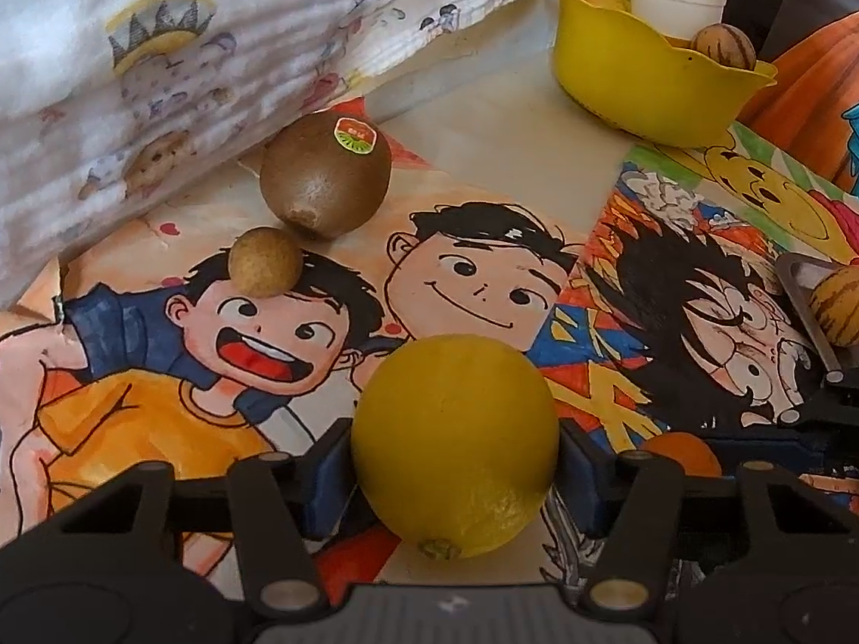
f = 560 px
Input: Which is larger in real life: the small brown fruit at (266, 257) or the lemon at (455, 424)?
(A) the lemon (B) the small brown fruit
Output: A
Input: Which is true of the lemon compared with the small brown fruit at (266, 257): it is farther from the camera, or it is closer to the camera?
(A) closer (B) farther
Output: A
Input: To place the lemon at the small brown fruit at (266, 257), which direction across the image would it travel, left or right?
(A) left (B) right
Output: A
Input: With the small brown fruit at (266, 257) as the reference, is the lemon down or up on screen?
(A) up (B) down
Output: B
